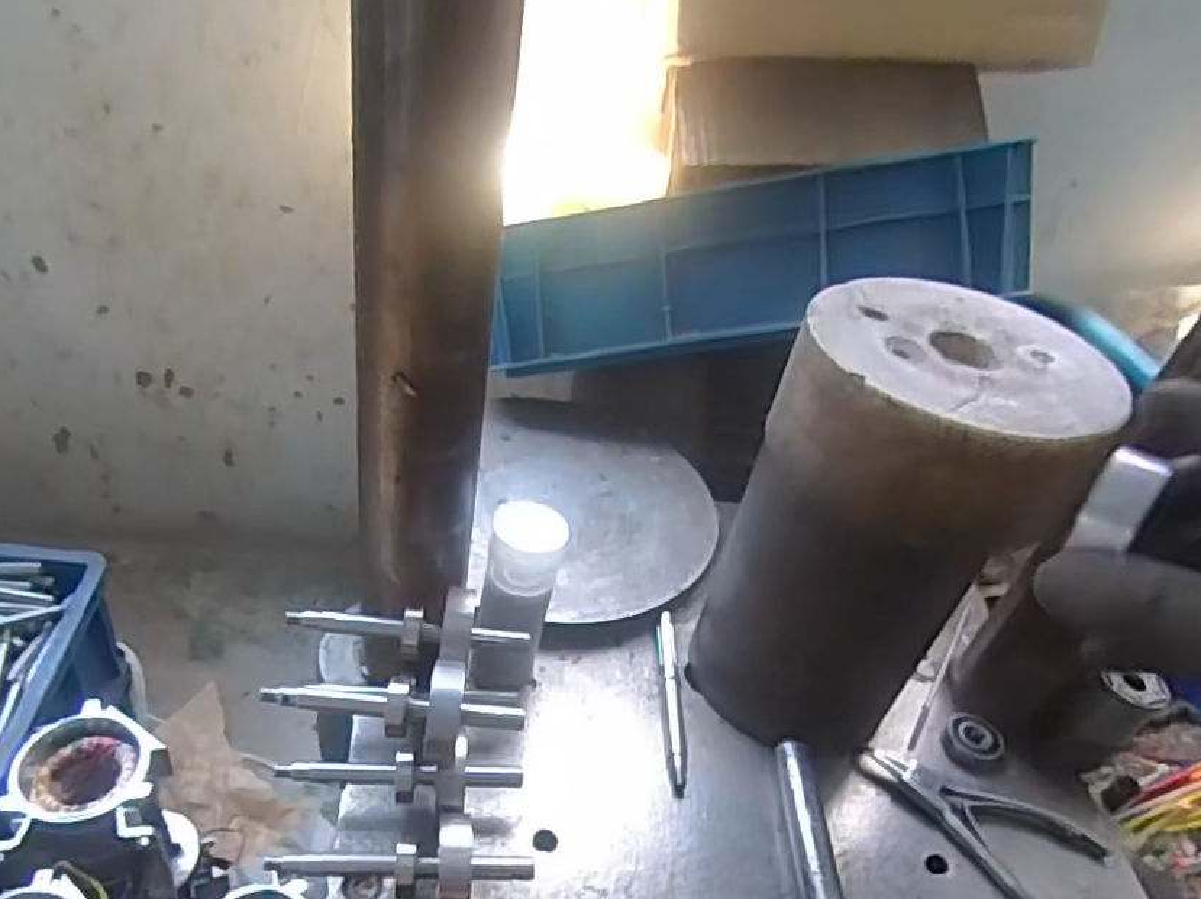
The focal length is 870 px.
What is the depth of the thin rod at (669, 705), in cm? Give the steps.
Opposite edges: (662, 612), (681, 798)
Actual size ≈ 12.0 cm
Size in pixels = √((681 − 662)² + (798 − 612)²) = 187 px
Distance = focal length × actual size / size in pixels = 870 × 12.0 / 187 = 55.8 cm
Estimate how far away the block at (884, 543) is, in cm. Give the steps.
Opposite edges: (996, 295), (814, 749)
Actual size ≈ 28.0 cm
Size in pixels = √((996 − 814)² + (749 − 295)²) = 489 px
Distance = focal length × actual size / size in pixels = 870 × 28.0 / 489 = 49.8 cm
